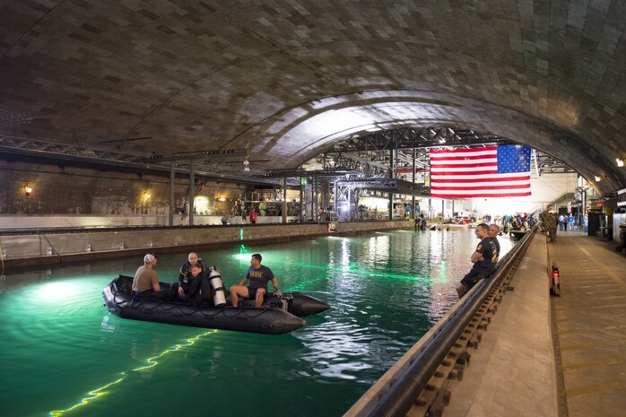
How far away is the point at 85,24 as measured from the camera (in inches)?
648

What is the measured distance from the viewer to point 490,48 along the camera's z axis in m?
13.2

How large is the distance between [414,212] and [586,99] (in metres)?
45.1

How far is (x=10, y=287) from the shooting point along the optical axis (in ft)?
40.0

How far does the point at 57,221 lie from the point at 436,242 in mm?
23043

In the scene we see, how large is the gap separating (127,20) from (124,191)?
16.6 metres

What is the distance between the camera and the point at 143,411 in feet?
16.8

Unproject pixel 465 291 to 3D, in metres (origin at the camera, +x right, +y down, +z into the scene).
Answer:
(3.21, 1.73, 9.19)

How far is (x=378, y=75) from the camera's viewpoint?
865 inches

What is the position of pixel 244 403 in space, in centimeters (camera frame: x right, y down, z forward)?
(-84, 239, 538)

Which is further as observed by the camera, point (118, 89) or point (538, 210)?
point (538, 210)

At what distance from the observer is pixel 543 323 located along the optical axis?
646 cm

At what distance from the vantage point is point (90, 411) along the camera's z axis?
5.14 metres

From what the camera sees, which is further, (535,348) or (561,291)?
(561,291)

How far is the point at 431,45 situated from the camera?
15078 mm

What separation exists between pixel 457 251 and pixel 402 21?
13616 mm

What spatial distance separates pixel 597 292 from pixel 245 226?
1969cm

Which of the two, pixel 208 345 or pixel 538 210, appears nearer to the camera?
pixel 208 345

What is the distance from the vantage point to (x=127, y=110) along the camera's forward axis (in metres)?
24.0

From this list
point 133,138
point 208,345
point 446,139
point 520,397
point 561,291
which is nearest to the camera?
point 520,397

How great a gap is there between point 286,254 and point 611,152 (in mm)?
14481

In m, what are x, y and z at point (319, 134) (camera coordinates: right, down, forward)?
(0.57, -6.34, 37.28)

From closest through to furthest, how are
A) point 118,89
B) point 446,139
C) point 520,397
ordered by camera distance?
point 520,397 → point 118,89 → point 446,139
